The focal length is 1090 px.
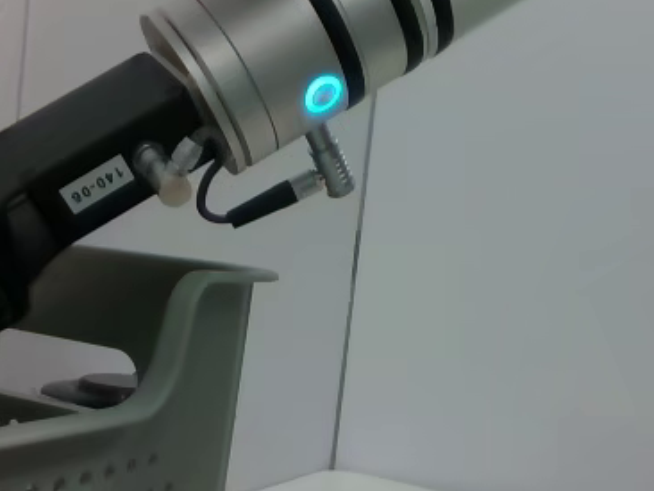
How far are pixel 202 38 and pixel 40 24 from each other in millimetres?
247

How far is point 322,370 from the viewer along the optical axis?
879mm

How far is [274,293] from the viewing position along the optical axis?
802mm

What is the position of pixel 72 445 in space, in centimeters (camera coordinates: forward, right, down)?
(26.5, -6.2, 4.9)

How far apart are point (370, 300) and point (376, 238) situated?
0.052 m

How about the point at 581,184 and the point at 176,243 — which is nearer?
the point at 176,243

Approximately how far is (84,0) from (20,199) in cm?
27.1

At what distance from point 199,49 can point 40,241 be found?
0.278 feet

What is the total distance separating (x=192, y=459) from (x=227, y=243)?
42.6 centimetres

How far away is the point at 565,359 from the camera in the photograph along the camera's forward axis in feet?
2.711

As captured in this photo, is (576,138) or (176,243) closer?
(176,243)

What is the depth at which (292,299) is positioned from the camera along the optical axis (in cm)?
82.4

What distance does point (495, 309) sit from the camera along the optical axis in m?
0.850

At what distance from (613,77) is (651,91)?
0.029 metres

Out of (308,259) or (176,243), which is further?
(308,259)

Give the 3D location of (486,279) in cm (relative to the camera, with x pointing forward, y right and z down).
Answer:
(85.2, 12.6, 2.7)

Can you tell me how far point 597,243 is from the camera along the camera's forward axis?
32.08 inches

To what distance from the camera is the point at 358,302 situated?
90.2cm

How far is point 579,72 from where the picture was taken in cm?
81.9

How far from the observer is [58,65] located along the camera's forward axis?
1.954ft

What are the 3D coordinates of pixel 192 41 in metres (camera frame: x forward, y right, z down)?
(0.365, -0.045, -0.068)
